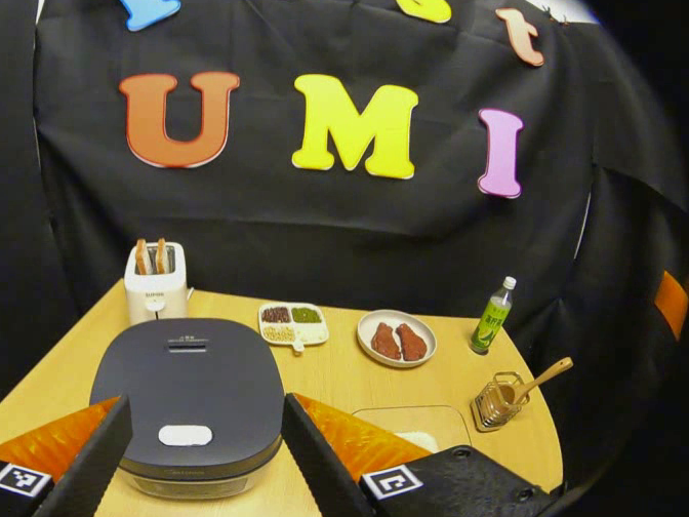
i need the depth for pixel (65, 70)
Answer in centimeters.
Its depth is about 49.6 cm.
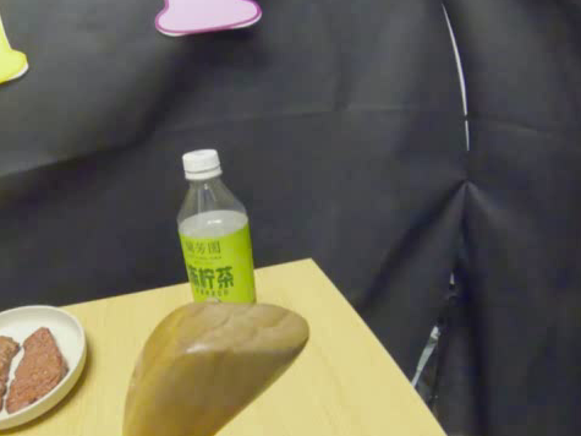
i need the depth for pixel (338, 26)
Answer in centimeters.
Its depth is about 61.4 cm.
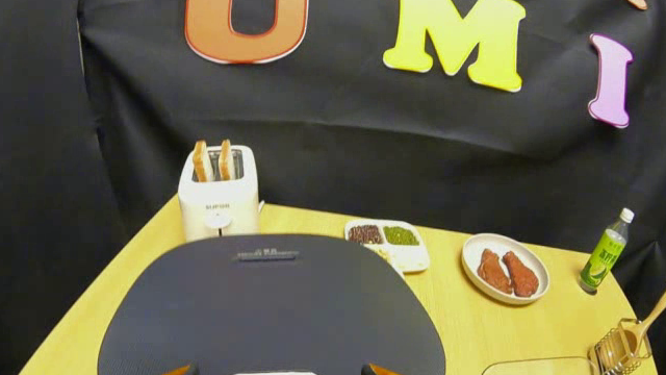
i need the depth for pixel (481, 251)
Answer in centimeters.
Its depth is about 60.5 cm.
